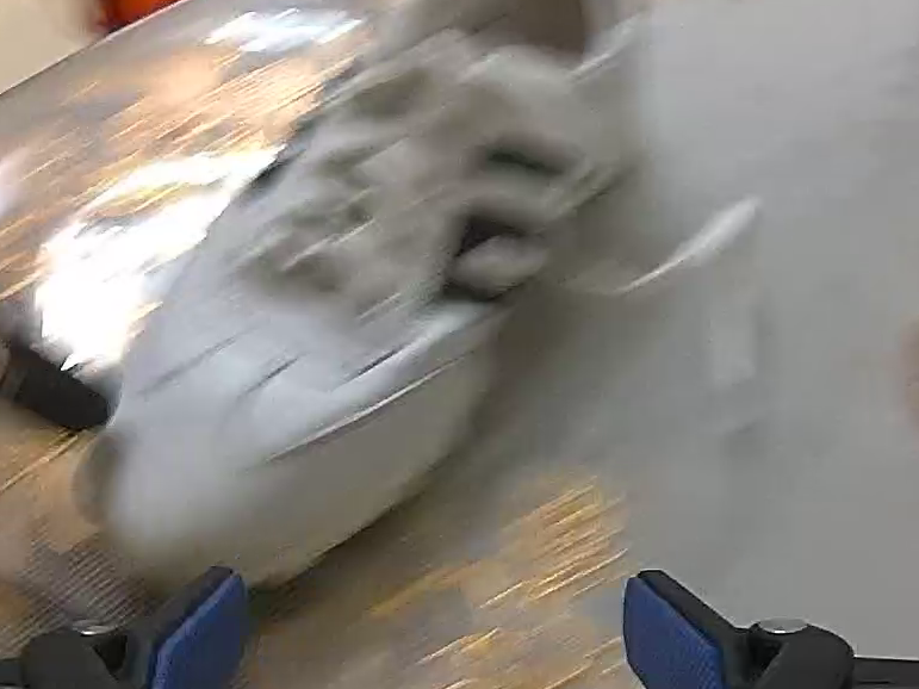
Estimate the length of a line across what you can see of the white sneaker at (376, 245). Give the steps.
True size: about 7.2 cm
Opposite edges: (277, 162), (491, 341)
Apparent size = sqrt((491 - 277)^2 + (341 - 162)^2) = 279 px
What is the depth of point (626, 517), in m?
0.23
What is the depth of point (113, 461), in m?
0.20
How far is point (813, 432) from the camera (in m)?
0.24
